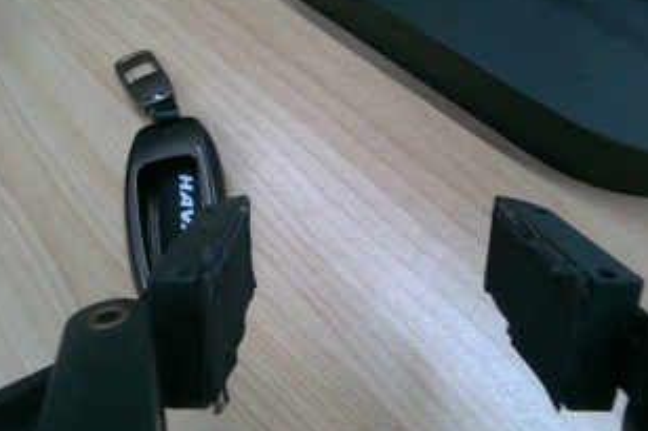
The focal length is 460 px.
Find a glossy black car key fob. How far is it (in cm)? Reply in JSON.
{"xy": [175, 177], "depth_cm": 18.8}
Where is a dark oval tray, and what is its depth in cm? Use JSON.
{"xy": [602, 51], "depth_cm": 21.7}
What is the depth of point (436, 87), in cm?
21.5
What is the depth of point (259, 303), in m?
0.177
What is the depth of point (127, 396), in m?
0.051
